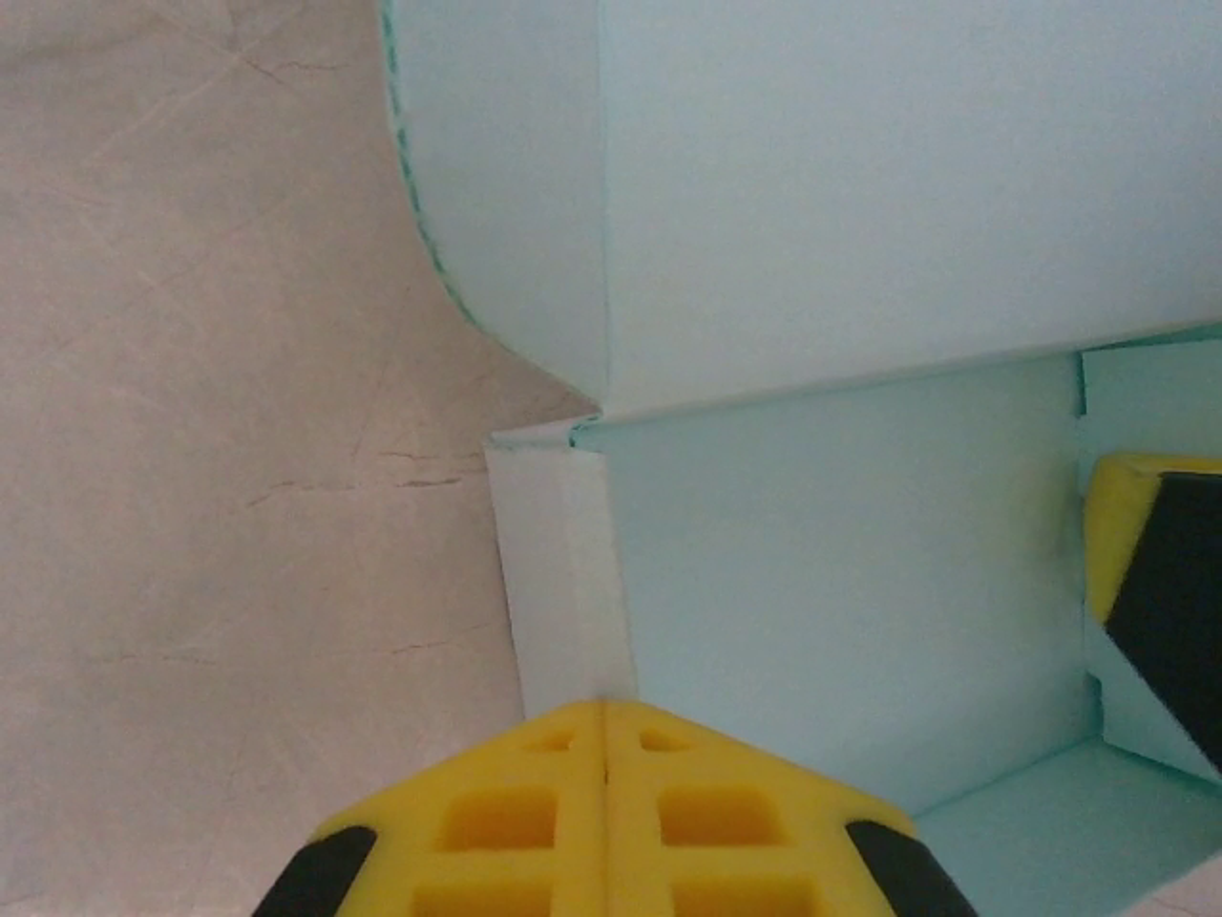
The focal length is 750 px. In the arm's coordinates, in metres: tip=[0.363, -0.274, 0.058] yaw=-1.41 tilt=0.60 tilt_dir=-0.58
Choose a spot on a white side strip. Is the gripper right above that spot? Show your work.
White side strip: at (558, 575)
Spot straight below the gripper: (525, 676)
Offset right in the picture: about -0.003 m
Offset up in the picture: about 0.020 m
Picture right, in the arm's axes = (cos(yaw), sin(yaw)) = (cos(-1.41), sin(-1.41)) = (0.160, -0.987)
Picture up, in the arm's axes = (-sin(yaw), cos(yaw)) = (0.987, 0.160)
Move = offset right * picture right + offset up * picture up = -0.003 * (0.160, -0.987) + 0.020 * (0.987, 0.160) = (0.019, 0.006) m
Goal = tip + move = (0.363, -0.274) + (0.019, 0.006) = (0.382, -0.268) m
Distance to move = sqrt(0.019^2 + 0.006^2) = 0.01992 m
Lined up (within 0.02 m)? 0.01992 < 0.02, so yes
